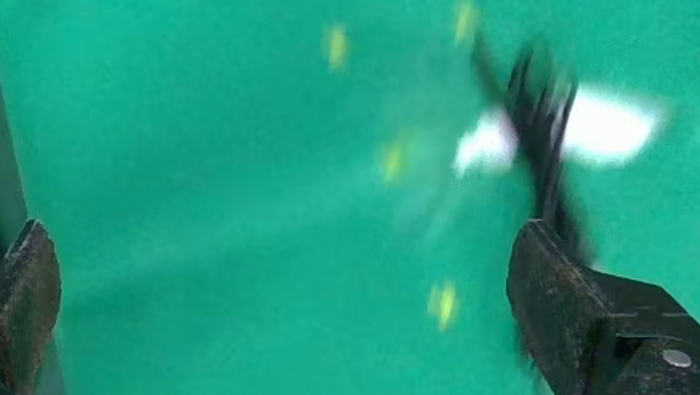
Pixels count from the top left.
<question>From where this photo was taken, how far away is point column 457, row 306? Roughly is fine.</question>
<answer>~33 cm</answer>
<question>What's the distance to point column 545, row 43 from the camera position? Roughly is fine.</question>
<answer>~35 cm</answer>
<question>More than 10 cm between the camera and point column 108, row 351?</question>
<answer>yes</answer>
